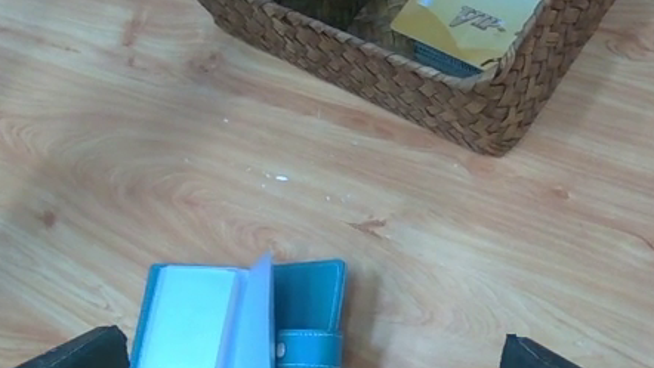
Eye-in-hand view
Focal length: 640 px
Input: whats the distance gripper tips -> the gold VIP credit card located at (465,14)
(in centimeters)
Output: 29.7 centimeters
